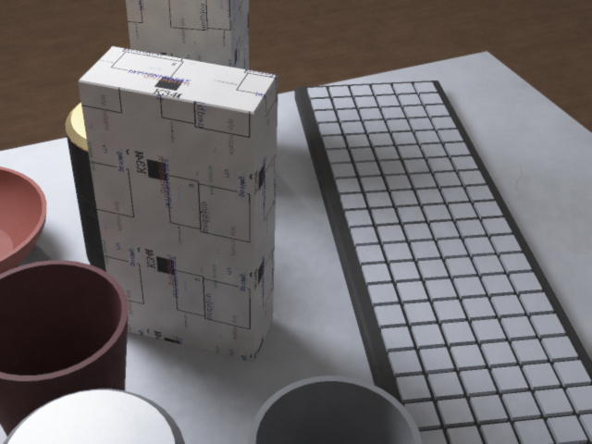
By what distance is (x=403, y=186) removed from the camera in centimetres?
61.9

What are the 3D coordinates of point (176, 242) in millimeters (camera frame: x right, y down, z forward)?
(-66, 11, 461)

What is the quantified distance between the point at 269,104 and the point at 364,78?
1.224 ft

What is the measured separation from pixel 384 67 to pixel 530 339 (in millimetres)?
1727

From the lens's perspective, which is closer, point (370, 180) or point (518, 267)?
point (518, 267)

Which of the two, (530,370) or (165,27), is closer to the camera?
(530,370)

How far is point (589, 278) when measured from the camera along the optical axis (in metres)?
0.573

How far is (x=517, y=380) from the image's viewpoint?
18.87 inches

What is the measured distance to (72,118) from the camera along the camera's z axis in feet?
1.656

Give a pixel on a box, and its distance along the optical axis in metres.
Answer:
[186,195], 0.437 metres

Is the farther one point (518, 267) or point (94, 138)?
point (518, 267)

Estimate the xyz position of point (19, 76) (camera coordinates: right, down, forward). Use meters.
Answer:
(-0.680, -0.359, 2.067)

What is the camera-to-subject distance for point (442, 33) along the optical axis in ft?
7.612

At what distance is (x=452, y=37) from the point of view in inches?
90.75

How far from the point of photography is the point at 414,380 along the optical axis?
47.7 centimetres

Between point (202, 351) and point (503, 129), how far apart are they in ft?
1.142

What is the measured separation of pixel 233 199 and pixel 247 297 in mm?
68

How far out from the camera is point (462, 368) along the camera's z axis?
487 millimetres
